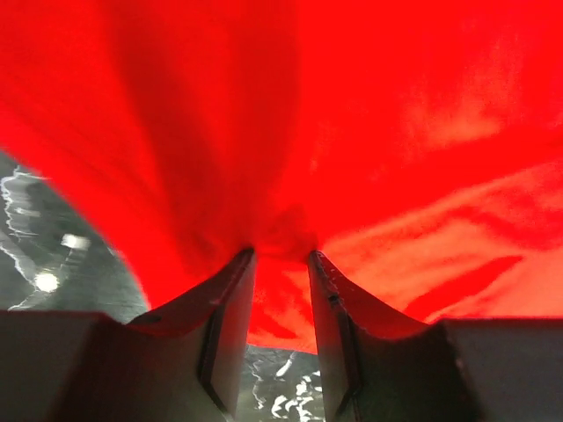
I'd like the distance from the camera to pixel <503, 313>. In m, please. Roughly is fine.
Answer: 0.21 m.
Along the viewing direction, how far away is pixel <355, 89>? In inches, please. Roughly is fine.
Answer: 4 in.
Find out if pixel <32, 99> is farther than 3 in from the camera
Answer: Yes.
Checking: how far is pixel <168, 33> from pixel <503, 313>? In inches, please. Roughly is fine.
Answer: 9 in.
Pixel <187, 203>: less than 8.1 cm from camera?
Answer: No.
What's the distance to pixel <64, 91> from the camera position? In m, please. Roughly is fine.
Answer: 0.10 m.
